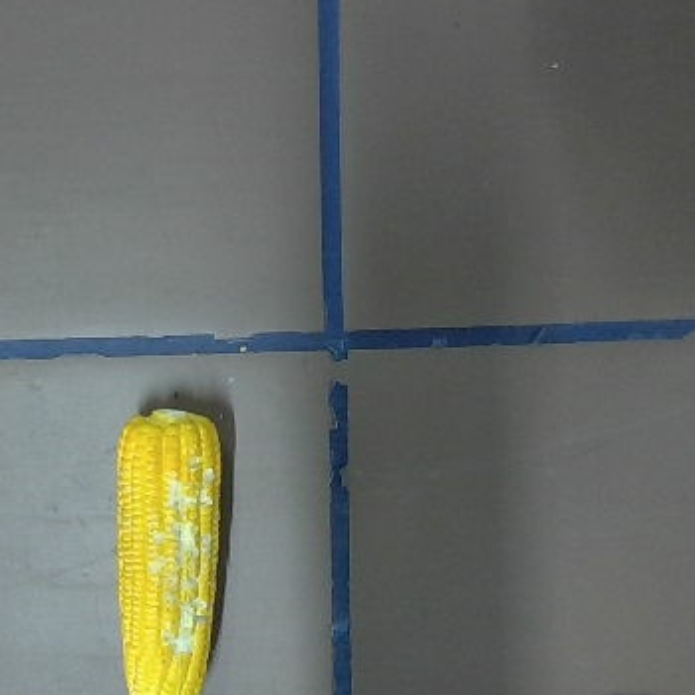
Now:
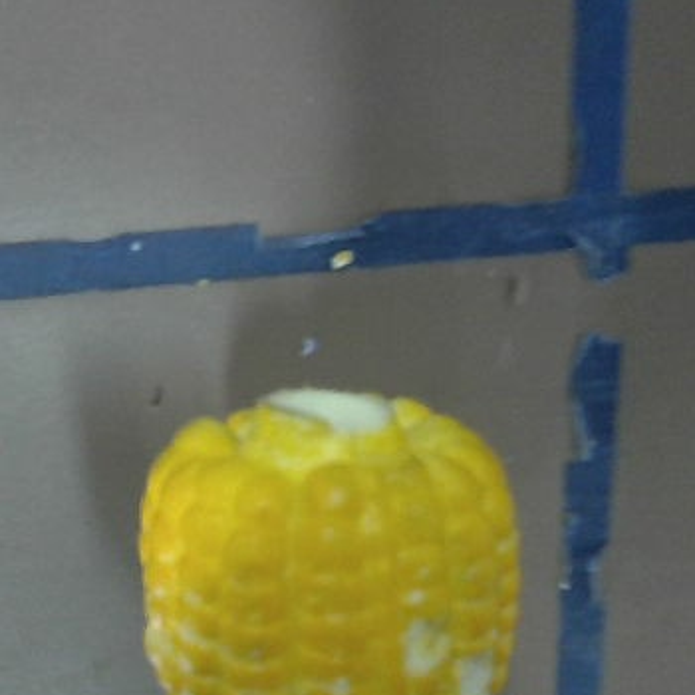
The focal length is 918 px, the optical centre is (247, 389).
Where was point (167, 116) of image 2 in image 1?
[198, 290]
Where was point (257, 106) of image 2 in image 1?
[230, 288]
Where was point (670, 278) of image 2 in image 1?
[386, 358]
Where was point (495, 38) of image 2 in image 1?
[317, 268]
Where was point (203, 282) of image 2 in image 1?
[208, 350]
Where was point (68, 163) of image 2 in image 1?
[161, 305]
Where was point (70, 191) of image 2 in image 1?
[161, 315]
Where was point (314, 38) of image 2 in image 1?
[252, 266]
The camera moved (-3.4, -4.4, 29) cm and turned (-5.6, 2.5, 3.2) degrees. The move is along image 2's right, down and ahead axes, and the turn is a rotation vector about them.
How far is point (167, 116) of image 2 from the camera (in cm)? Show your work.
In image 1: (198, 290)
Lens distortion: small
Without the rotation = (198, 290) rotated by (5.6, -2.5, -3.2) degrees = (149, 202)
Shift in y = 202 - 116 = 86 px
Pixels from centre = 202 - 389 = -187 px
Depth = (focal length * move down - pixels from centre * move ahead) / shift = (918 * (-4.4) - (-187) * 29) / 86 = (-4039.2 - (-5423)) / 86 = 1383.8 / 86 = 16.1 cm
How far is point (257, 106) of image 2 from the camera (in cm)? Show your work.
In image 1: (230, 288)
Lens distortion: small
Without the rotation = (230, 288) rotated by (5.6, -2.5, -3.2) degrees = (181, 198)
Shift in y = 198 - 106 = 92 px
Pixels from centre = 198 - 389 = -191 px
Depth = (focal length * move down - pixels from centre * move ahead) / shift = (918 * (-4.4) - (-191) * 29) / 92 = (-4039.2 - (-5539)) / 92 = 1499.8 / 92 = 16.3 cm
